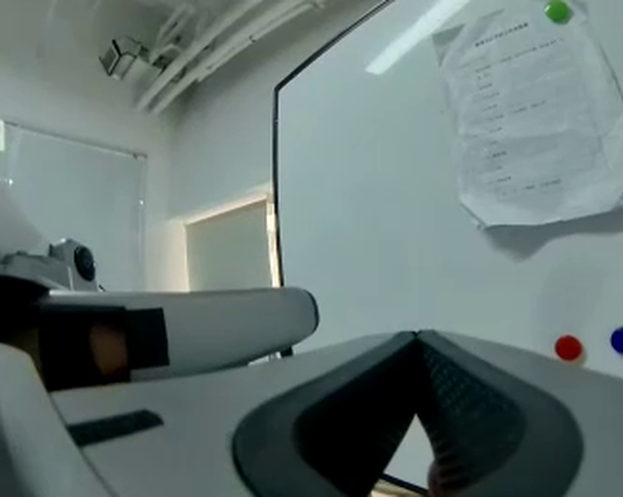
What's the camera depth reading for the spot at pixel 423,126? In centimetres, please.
I'd say 36.1 centimeters.

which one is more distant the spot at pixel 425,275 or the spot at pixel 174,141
The spot at pixel 174,141, I'd say.

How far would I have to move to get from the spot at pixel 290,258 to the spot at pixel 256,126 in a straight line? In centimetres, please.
161.3 centimeters

